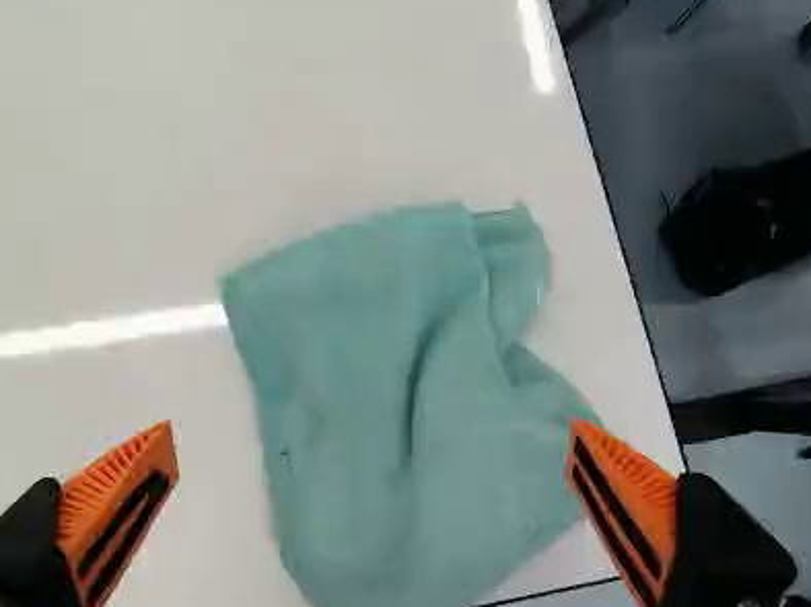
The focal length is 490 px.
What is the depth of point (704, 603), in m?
0.101
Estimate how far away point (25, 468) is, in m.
0.304
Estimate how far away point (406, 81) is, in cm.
33.9
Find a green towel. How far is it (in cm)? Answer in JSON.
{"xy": [412, 426], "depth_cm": 28.7}
